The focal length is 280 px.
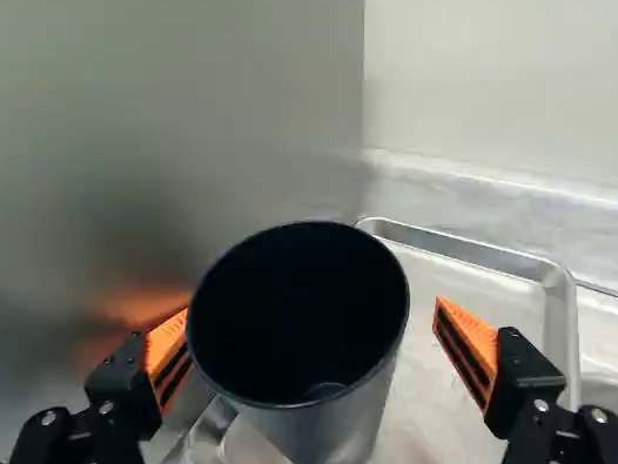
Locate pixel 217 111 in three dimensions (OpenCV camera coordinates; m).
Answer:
(-0.048, -0.063, 0.151)

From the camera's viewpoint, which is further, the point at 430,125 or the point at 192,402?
the point at 430,125

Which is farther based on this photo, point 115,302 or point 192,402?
point 192,402

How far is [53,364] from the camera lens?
117 mm

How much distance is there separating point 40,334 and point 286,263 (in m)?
0.105

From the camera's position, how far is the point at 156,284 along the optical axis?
0.149 meters

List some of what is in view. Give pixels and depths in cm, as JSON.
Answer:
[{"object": "metal tray", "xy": [528, 263], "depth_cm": 29.4}, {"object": "cup", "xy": [346, 432], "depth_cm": 10.5}]

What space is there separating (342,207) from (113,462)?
0.890 feet

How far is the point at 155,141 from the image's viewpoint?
129mm

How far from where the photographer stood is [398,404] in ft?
0.723

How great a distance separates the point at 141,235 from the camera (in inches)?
5.30

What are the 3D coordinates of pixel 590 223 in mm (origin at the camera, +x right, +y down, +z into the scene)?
(288, -8, 271)

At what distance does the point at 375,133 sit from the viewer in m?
0.375

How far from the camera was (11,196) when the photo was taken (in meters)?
0.095

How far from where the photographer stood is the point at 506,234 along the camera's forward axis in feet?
1.050

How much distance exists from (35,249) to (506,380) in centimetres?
18.4

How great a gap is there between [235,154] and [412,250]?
27.0 centimetres

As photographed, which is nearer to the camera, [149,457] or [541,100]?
[149,457]
